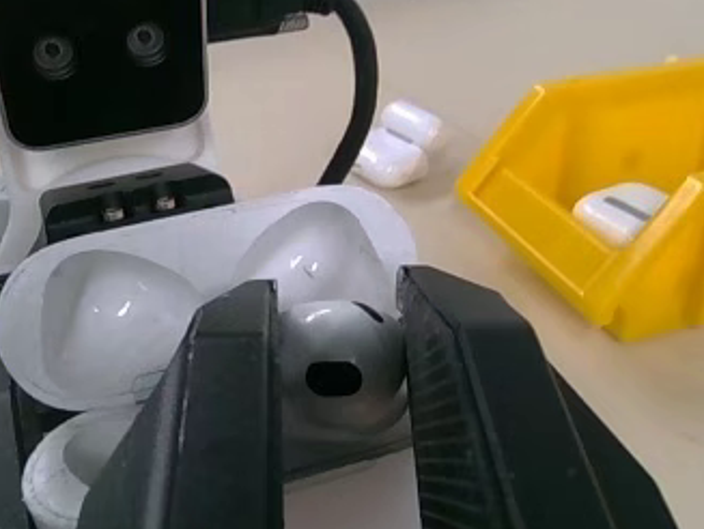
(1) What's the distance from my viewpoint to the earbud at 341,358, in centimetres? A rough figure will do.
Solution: About 9 cm
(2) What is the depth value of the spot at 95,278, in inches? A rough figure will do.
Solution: About 5 in
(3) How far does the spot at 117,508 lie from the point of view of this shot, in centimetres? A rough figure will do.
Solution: About 6 cm
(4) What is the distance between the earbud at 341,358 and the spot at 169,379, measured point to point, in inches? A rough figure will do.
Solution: About 1 in
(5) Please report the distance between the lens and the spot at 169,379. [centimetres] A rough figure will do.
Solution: About 7 cm
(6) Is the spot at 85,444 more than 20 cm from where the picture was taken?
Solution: Nope
